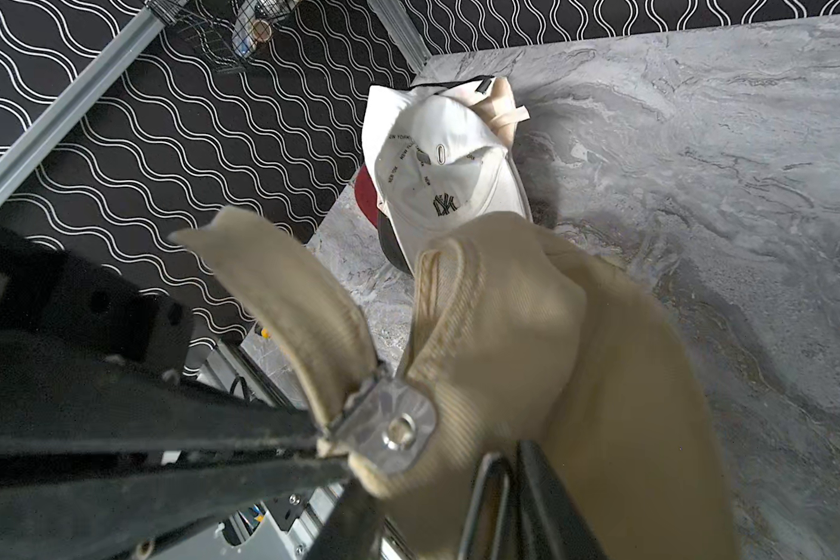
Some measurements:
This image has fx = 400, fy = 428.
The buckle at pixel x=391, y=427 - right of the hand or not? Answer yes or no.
no

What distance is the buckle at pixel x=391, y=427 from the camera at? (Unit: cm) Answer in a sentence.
The depth is 9.4 centimetres.

